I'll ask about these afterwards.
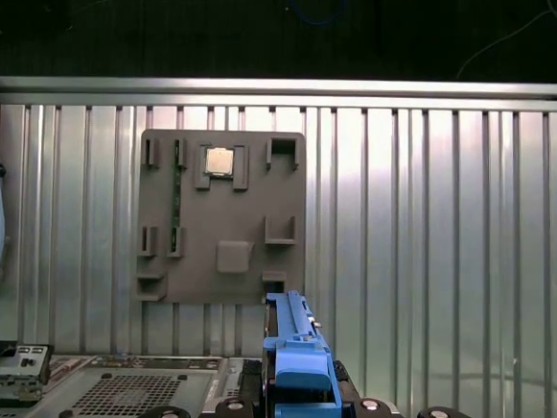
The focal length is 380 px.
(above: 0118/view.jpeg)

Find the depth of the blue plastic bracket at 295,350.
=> 124 millimetres
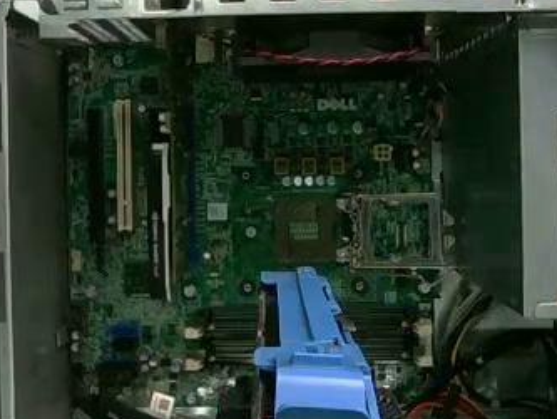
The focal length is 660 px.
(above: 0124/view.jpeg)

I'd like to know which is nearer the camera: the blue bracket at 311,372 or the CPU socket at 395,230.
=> The blue bracket
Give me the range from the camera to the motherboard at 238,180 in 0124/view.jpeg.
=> 442 millimetres
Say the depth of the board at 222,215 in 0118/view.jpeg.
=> 472 millimetres
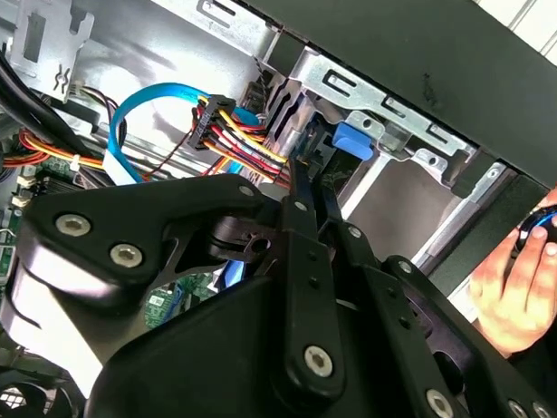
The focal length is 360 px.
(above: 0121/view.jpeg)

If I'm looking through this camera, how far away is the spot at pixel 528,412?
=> 77 millimetres
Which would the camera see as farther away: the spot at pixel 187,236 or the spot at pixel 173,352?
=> The spot at pixel 187,236
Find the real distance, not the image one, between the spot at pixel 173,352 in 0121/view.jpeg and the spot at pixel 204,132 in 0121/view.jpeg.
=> 102 millimetres
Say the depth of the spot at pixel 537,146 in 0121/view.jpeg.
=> 139 millimetres
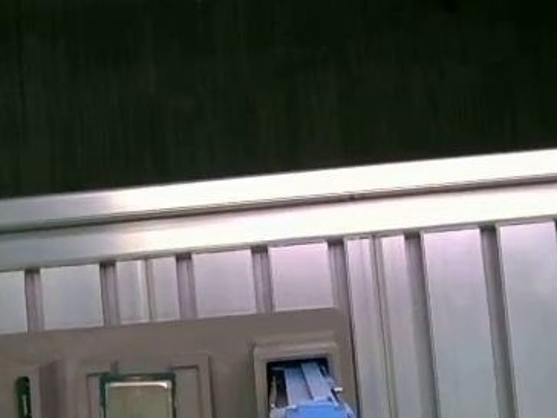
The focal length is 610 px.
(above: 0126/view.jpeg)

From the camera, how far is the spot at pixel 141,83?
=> 1159 millimetres
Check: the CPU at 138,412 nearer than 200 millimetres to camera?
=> Nope
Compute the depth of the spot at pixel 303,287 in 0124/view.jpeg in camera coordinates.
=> 209 millimetres
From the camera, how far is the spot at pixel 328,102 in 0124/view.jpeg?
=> 437 millimetres
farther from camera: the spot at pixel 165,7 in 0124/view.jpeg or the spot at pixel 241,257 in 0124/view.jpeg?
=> The spot at pixel 241,257 in 0124/view.jpeg
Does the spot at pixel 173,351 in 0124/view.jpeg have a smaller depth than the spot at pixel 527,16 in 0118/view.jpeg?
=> Yep
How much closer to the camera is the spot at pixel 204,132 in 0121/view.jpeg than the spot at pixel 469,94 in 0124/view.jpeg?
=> 230 millimetres
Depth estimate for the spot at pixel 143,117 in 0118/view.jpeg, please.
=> 485 millimetres
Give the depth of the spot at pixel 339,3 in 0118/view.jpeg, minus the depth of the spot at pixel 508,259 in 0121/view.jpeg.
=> 973 millimetres
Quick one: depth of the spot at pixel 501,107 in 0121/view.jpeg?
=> 130 millimetres
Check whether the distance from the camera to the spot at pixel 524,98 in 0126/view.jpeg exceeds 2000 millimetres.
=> Nope
